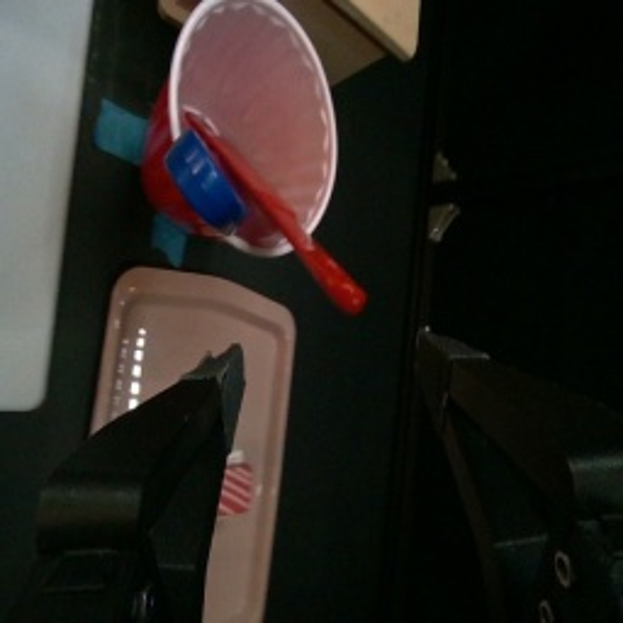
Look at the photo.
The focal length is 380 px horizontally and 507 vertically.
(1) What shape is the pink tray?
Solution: A long rectangle with rounded corners
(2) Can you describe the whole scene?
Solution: A dark work surface is seen from between two black gripper fingers. A red container with a pale inside leans near the top with a red-handled item and a blue piece at its rim, and a pink tray holding a small red-and-white striped item lies below it. A white board is at the left edge, and part of a light wooden object shows at the top.
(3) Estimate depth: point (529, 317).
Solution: around 14.2 inches
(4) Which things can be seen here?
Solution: There is a red container, a red-handled item, a blue piece, a pink tray, a striped item, a white board, blue tape, a wooden object and black gripper fingers.
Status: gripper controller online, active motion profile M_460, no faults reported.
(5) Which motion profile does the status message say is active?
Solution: M_460
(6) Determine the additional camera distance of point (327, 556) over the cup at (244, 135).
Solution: around 3.7 inches
